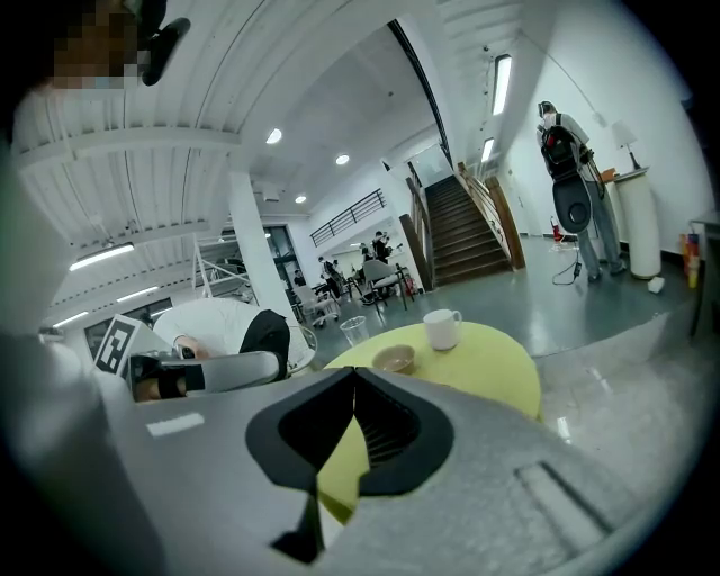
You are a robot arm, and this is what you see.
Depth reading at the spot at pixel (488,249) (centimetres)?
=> 227
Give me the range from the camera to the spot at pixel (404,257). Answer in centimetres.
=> 276
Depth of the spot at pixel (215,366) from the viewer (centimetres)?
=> 9
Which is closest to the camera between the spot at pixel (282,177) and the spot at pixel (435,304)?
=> spot at pixel (435,304)
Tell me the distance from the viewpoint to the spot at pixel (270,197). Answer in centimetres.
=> 576
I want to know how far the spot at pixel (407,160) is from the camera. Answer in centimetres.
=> 527
